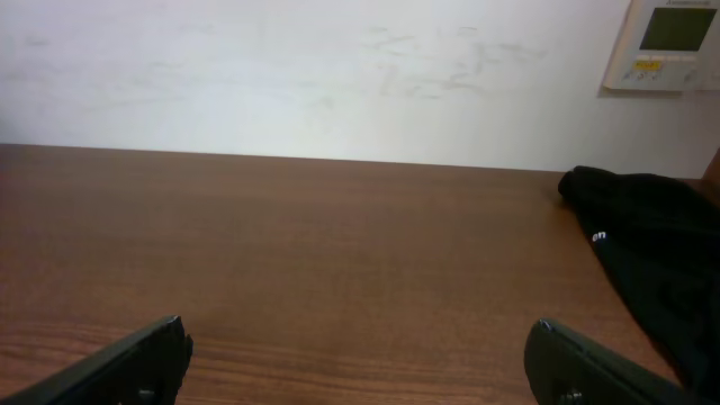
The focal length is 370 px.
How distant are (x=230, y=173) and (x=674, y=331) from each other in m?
0.561

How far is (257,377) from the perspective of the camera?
0.886 ft

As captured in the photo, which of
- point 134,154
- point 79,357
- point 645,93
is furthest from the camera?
point 134,154

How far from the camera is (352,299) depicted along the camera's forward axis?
34.3cm

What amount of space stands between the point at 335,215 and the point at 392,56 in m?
0.262

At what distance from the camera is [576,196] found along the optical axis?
0.495 m

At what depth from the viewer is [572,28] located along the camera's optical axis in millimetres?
519

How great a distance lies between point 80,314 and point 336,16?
0.476 meters

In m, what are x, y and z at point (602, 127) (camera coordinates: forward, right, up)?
(0.583, 0.396, 0.119)

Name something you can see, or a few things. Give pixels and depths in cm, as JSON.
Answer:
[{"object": "white wall panel", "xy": [669, 42], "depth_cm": 50.9}]

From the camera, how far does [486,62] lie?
547 mm

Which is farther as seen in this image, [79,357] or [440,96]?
[440,96]

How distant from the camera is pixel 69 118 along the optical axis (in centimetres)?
62.6

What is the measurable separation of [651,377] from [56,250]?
0.505 metres

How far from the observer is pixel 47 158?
60.5 cm

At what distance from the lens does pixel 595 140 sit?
1.948 ft

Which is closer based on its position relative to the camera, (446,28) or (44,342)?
(44,342)

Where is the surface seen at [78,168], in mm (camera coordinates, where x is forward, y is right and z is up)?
(574, -442, 53)
